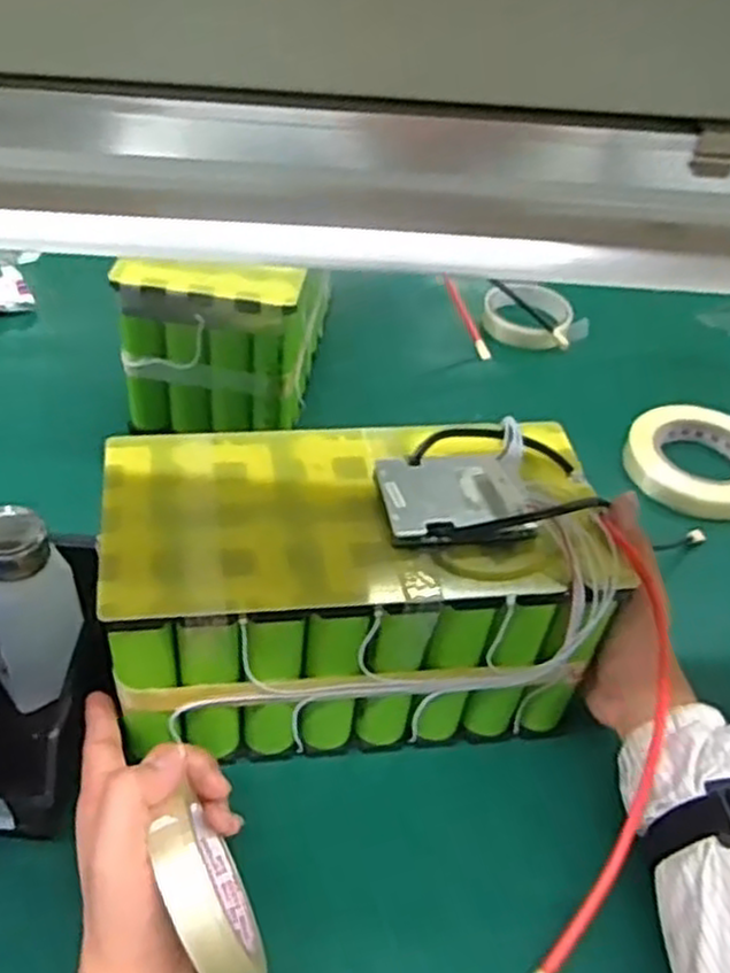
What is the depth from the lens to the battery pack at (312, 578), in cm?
50.7
